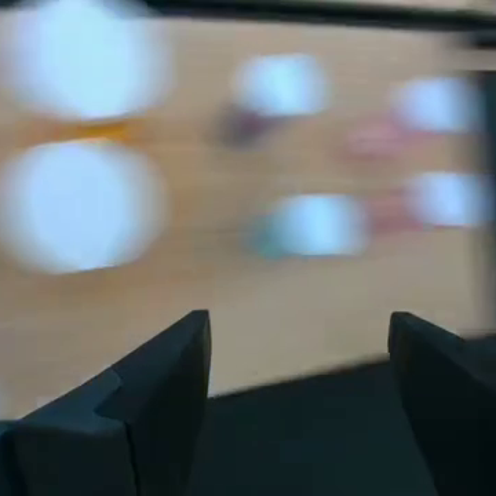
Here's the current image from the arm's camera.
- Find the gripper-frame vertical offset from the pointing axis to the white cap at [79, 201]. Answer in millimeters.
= up: 20
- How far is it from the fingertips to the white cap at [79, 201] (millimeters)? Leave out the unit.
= 89
